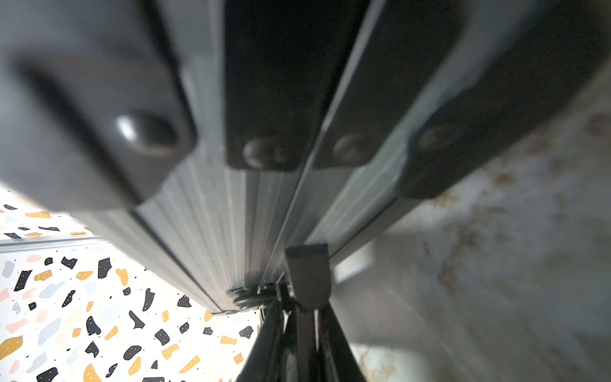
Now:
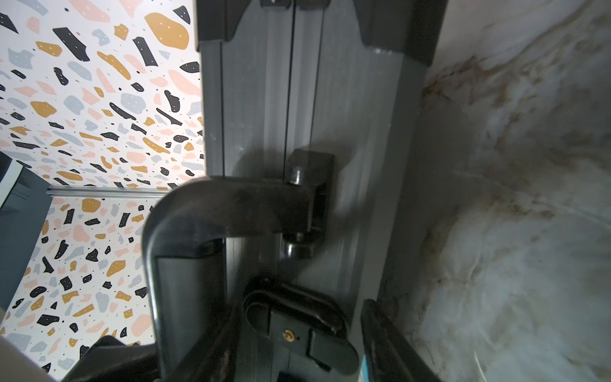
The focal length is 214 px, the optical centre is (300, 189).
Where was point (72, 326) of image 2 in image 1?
out of view
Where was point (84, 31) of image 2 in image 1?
out of view
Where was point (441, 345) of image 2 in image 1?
out of view
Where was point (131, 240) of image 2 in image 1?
[32, 306]
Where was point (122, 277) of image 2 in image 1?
[17, 360]
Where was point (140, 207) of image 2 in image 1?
[48, 260]
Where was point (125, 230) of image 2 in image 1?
[23, 295]
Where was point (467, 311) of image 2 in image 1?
out of view
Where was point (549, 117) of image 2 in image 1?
[542, 272]
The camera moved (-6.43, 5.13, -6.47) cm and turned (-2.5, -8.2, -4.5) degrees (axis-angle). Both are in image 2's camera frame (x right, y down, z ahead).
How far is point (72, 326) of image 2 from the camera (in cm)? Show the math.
Same point in image 1: out of view, so can't triangulate
Estimated depth ~ 68.1 cm
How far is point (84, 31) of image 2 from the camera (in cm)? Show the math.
Same point in image 1: out of view, so can't triangulate
Estimated depth ~ 37.8 cm
